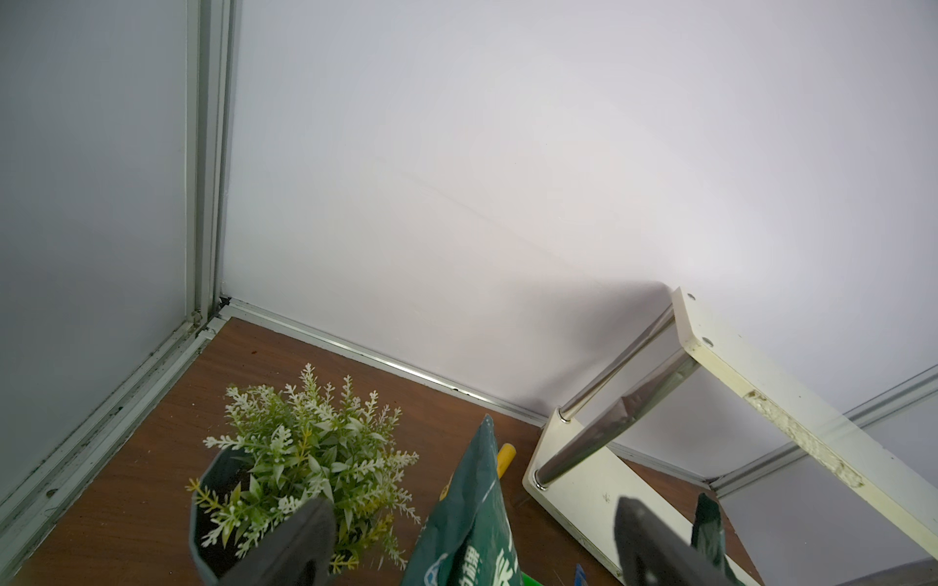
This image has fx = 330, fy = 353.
Prompt: Along the tool's pointing axis, how far past the tip is the small plant, in cm?
Response: About 10.9 cm

Prompt: How much lateral travel brings the tool tip in line with the small plant, in cm?
Response: Left by 11.0 cm

